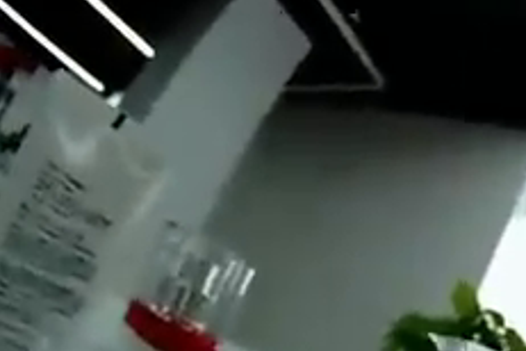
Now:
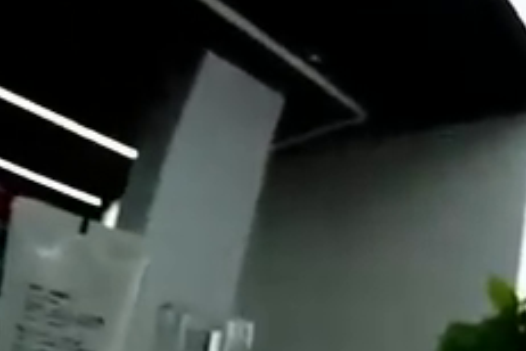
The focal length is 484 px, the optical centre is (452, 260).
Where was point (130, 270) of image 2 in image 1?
[151, 180]
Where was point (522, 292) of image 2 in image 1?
[484, 302]
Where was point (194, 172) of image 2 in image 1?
[203, 89]
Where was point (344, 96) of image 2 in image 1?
[369, 61]
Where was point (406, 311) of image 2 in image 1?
[364, 285]
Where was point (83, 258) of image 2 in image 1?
[110, 155]
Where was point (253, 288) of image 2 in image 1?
[229, 220]
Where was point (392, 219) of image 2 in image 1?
[378, 194]
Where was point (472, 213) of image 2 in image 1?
[456, 211]
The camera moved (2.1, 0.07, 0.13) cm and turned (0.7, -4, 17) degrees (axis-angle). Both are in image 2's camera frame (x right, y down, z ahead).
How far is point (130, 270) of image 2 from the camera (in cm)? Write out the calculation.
Same point in image 1: (151, 180)
Lens distortion: too large to triangulate
Depth ~ 15.3 cm
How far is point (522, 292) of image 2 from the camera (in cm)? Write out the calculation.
Same point in image 1: (484, 302)
Lens distortion: small
Corrected for the turn = (484, 302) rotated by (-0.7, 4, -17) degrees = (530, 292)
Parallax in x = 530 - 522 = 8 px, too small to triangulate
Depth ~ 265.3 cm
